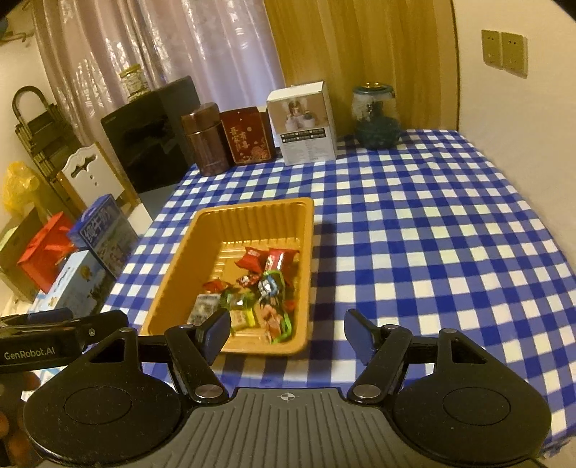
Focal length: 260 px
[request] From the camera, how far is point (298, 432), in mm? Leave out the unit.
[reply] 45
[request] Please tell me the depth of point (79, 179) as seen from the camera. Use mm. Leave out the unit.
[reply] 1069
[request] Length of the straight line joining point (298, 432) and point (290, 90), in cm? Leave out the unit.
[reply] 67.5
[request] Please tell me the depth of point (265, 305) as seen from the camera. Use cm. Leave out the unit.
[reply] 32.7
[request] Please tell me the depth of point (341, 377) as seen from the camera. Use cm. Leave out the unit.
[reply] 27.6
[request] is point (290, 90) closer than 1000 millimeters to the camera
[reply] yes
